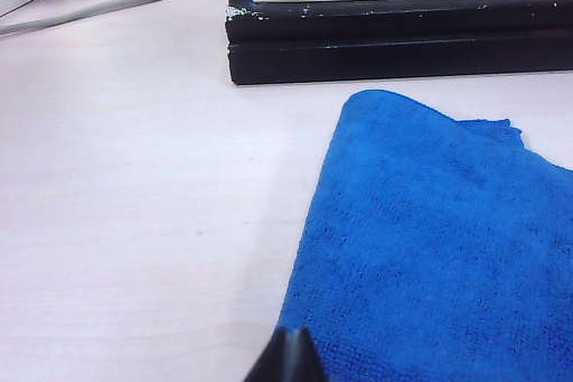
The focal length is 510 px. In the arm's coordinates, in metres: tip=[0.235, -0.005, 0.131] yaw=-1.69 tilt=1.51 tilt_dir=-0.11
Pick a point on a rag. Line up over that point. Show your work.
Rag: pixel (500, 261)
Spot straight below the gripper: below the picture
Error right in the picture ≈ 0.071 m
Error up in the picture ≈ 0.094 m
Picture right, in the arm's axes = (cos(yaw), sin(yaw)) = (cos(-1.69), sin(-1.69)) = (-0.119, -0.993)
Picture up, in the arm's axes = (-sin(yaw), cos(yaw)) = (0.993, -0.119)
Move = error right × picture right + error up × picture up = 0.071 × (-0.119, -0.993) + 0.094 × (0.993, -0.119) = (0.085, -0.082) m
New position = tip + move = (0.235, -0.005) + (0.085, -0.082) = (0.320, -0.087) m
Length of the move = √(0.085² + (-0.082)²) = 0.118 m
Lined up already (within 0.02 m)? 0.118 ≥ 0.02, so no
